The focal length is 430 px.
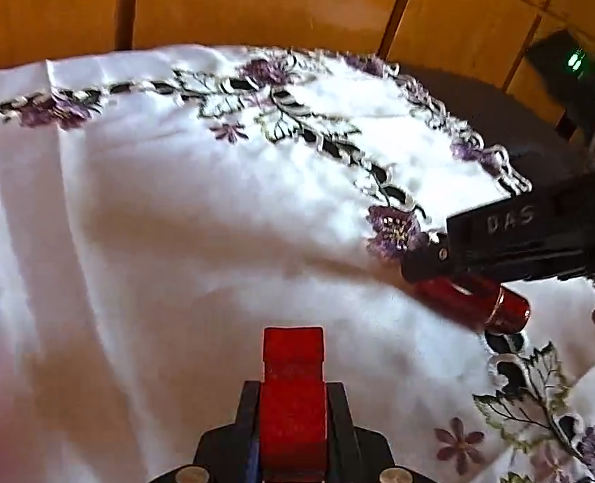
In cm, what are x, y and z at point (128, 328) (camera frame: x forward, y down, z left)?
(18.5, 3.9, 7.8)

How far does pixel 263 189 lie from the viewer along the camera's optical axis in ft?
0.940

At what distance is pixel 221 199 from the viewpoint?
0.878 feet

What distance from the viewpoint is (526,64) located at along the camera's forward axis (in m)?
0.804

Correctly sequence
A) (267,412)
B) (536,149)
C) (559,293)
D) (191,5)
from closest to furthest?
1. (267,412)
2. (559,293)
3. (191,5)
4. (536,149)

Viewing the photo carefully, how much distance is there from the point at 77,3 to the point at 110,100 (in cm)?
17.6

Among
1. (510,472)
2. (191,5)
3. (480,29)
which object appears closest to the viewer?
(510,472)

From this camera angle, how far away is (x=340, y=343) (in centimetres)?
21.2

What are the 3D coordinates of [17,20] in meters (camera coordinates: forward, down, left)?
(0.346, -0.247, 0.296)

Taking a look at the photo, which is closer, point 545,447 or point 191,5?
point 545,447

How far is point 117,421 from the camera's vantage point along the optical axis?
0.152 m

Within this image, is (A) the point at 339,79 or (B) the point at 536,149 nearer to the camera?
(A) the point at 339,79

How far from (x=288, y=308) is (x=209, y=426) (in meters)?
0.077

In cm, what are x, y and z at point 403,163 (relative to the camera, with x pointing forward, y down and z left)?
(36.0, -6.8, -9.1)

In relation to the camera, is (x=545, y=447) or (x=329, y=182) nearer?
(x=545, y=447)

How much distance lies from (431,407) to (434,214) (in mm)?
163

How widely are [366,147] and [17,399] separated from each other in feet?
1.043

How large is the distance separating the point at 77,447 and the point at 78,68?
352 millimetres

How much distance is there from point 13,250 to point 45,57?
322mm

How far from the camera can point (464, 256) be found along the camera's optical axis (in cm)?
17.0

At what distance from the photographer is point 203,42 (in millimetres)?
489

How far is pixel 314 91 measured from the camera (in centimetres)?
41.2

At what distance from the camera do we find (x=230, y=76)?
392 millimetres
